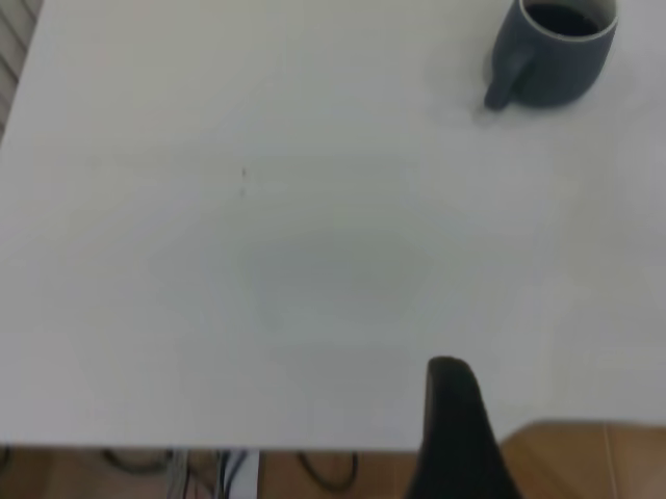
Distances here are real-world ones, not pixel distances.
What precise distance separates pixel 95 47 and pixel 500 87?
385 millimetres

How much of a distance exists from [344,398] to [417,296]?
98 millimetres

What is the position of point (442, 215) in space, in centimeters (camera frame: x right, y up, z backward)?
(8.5, 3.5, -53.0)

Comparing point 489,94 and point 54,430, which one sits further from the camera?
point 489,94

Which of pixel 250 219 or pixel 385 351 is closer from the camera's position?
pixel 385 351

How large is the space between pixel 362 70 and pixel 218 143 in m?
0.152

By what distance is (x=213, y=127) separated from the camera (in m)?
0.578

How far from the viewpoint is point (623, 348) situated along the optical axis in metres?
0.478

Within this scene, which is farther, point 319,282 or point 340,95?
point 340,95

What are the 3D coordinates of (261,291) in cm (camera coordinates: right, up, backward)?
(-6.3, -2.8, -50.9)

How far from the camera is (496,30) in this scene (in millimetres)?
611

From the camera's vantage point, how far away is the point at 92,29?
2.077 feet

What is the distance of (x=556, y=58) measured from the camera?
0.507m

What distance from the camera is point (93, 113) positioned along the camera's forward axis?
1.932 ft

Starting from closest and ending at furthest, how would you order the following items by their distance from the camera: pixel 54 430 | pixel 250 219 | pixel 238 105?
1. pixel 54 430
2. pixel 250 219
3. pixel 238 105

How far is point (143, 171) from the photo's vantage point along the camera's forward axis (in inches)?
22.08

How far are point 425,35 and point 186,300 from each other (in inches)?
13.23

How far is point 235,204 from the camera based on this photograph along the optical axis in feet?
1.783

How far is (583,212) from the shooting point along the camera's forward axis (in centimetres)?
52.6

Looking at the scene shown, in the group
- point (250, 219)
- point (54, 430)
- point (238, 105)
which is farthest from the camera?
point (238, 105)

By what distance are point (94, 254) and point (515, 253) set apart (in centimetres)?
34.4

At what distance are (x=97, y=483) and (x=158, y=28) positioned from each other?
898mm

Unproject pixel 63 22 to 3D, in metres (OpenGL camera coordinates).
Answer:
(-0.274, 0.234, -0.639)
